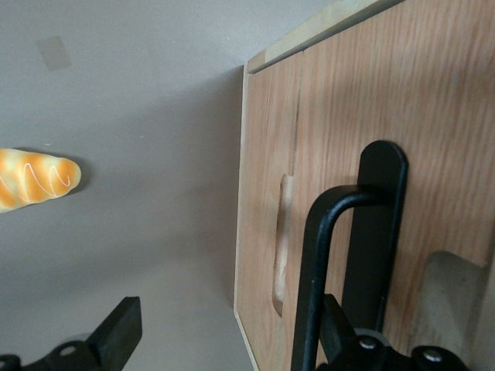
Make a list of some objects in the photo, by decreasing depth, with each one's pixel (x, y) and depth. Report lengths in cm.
1. toy bread: [26, 178]; 29.5 cm
2. wooden cabinet: [418, 76]; 11.6 cm

